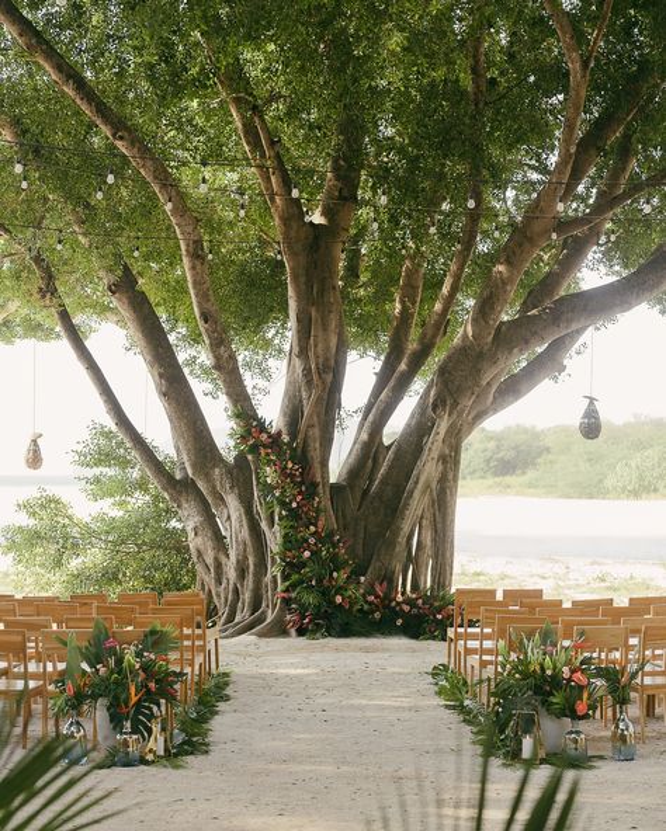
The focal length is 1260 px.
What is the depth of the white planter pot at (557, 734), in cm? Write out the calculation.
Edges: (544, 709), (544, 754)
Physical span ≈ 30.6 cm
Span in the image = 754 − 709 = 45 px
Distance = focal length × physical span ÷ span in the image = 1260 × 30.6 ÷ 45 = 856.8 cm
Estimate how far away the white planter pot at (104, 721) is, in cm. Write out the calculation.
Edges: (103, 698), (106, 749)
Physical span ≈ 33.2 cm
Span in the image = √((106 − 103)² + (749 − 698)²) = 51 px
Distance = focal length × physical span ÷ span in the image = 1260 × 33.2 ÷ 51 = 820.2 cm
